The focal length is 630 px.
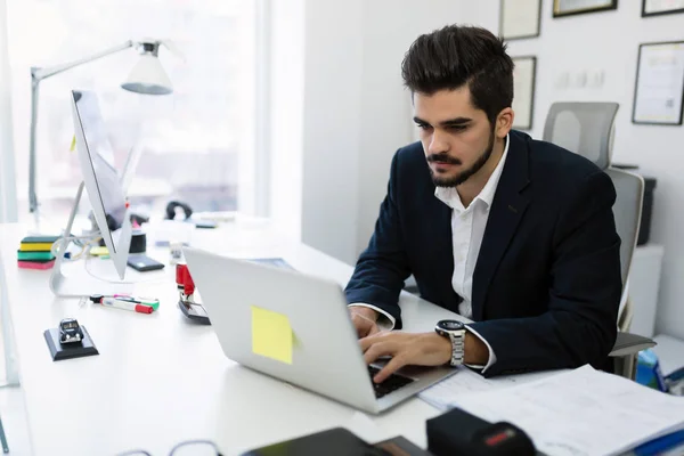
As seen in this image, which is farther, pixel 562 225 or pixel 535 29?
pixel 535 29

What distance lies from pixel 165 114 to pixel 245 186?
56cm

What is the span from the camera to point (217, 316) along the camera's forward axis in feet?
3.61

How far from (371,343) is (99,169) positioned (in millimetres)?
887

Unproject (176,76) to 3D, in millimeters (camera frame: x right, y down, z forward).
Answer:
(-825, -751, 3143)

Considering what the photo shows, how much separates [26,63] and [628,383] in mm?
2688

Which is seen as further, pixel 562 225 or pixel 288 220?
pixel 288 220

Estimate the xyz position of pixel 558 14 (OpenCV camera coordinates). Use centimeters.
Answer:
(101, -100, 295)

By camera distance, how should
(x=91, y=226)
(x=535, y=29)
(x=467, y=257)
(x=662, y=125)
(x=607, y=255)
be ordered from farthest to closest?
1. (x=535, y=29)
2. (x=662, y=125)
3. (x=91, y=226)
4. (x=467, y=257)
5. (x=607, y=255)

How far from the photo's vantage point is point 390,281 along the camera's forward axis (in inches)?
61.8

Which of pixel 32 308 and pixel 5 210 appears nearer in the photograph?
pixel 32 308

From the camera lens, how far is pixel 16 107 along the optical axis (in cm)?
273

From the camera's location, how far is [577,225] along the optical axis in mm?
1338

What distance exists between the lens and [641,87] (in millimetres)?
2613

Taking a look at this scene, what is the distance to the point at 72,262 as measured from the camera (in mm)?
1907

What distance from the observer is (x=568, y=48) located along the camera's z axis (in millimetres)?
2926

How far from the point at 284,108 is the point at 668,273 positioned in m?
1.93

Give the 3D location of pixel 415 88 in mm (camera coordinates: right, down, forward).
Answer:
(164, -311, 1407)

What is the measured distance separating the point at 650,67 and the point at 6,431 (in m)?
2.87

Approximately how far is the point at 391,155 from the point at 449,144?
1.96m

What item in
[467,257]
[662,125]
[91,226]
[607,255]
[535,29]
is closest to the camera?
[607,255]

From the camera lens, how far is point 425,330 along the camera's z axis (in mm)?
1375

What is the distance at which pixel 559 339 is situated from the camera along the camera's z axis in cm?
119
